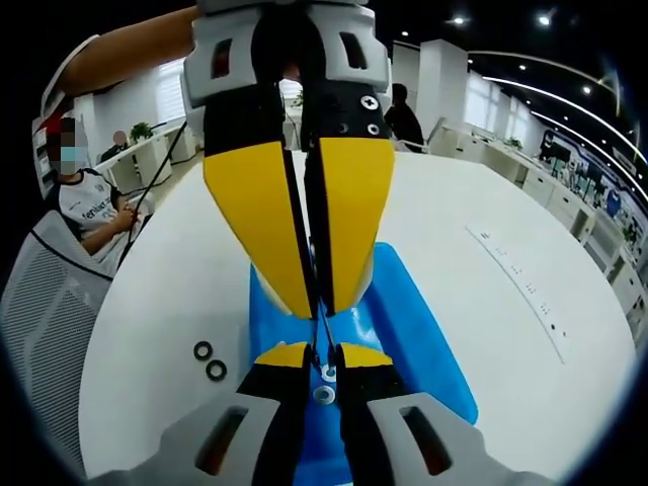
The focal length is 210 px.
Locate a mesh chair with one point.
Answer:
(39,325)

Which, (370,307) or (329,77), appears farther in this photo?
(370,307)

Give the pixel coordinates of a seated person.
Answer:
(85,201)

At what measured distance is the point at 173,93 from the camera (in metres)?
2.614

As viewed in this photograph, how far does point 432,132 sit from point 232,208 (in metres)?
2.380

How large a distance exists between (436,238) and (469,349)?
0.173m

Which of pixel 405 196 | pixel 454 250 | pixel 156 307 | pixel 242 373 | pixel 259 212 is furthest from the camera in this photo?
pixel 405 196

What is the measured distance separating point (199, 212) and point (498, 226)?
0.567m

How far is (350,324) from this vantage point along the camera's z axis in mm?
179

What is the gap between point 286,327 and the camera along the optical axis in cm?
17.4

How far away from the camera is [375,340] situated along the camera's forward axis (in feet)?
0.547

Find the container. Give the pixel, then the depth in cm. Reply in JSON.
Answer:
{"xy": [415, 335], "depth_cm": 13.6}

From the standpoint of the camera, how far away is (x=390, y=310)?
173mm

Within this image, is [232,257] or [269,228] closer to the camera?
[269,228]

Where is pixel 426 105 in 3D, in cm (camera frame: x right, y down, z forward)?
(187.6, -264.0, 303.2)

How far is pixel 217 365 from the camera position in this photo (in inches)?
5.56

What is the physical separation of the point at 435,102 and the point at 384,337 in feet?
14.109

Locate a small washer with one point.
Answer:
[326,373]

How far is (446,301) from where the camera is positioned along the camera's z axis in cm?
19.9

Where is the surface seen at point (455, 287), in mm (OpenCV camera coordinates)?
(150, 46, 214)

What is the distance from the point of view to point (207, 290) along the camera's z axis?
201 millimetres
